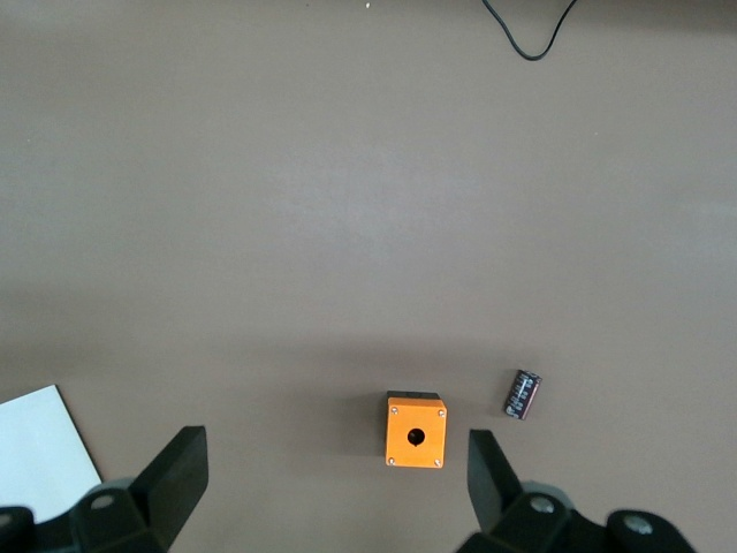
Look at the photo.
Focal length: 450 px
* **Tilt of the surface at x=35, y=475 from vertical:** 0°
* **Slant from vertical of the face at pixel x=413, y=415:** 87°
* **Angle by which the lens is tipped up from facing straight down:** 3°
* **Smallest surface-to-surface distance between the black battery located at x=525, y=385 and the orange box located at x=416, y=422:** 3.7 inches
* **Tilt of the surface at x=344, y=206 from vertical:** 90°
